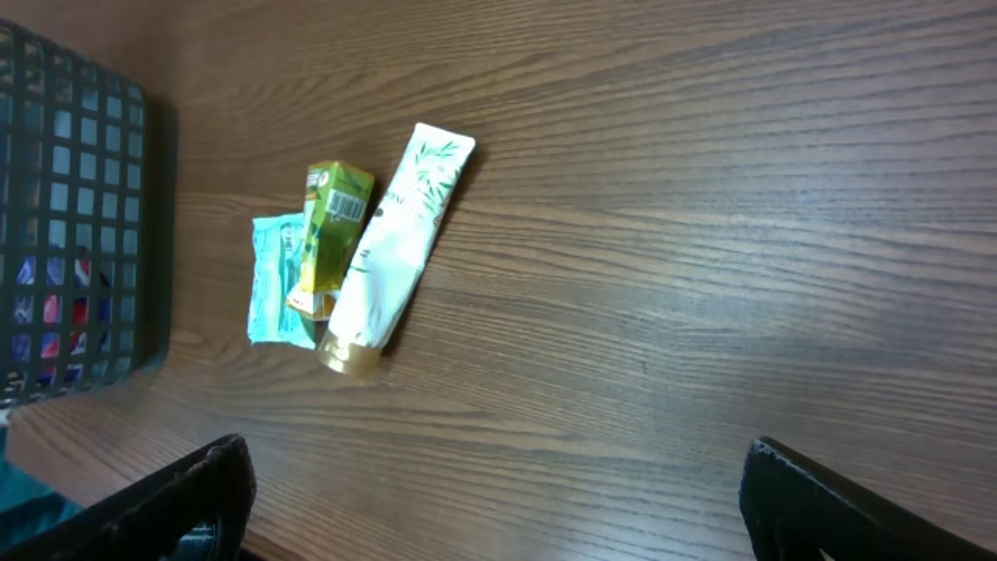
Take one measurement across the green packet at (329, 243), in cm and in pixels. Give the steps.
Actual span ≈ 13.3 cm
Edges: (317, 320), (343, 162)
Span in pixels = √((343 − 317)² + (320 − 162)²) = 160 px
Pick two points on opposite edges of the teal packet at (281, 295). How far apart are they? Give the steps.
Actual span ≈ 12.1 cm
Edges: (281, 215), (281, 342)
Span in pixels = 342 − 215 = 127 px
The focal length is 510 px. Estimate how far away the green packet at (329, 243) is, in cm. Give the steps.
Distance from the camera = focal length × actual span ÷ span in pixels = 510 × 13.3 ÷ 160 = 42.4 cm
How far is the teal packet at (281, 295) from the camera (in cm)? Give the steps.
Distance from the camera = focal length × actual span ÷ span in pixels = 510 × 12.1 ÷ 127 = 48.6 cm
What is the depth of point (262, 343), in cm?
52.3
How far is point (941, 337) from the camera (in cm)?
27.4
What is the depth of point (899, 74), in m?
0.289
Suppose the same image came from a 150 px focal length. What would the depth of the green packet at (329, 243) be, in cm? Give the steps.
Distance from the camera = focal length × actual span ÷ span in pixels = 150 × 13.3 ÷ 160 = 12.5 cm
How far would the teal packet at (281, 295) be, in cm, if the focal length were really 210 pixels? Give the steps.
Distance from the camera = focal length × actual span ÷ span in pixels = 210 × 12.1 ÷ 127 = 20.0 cm
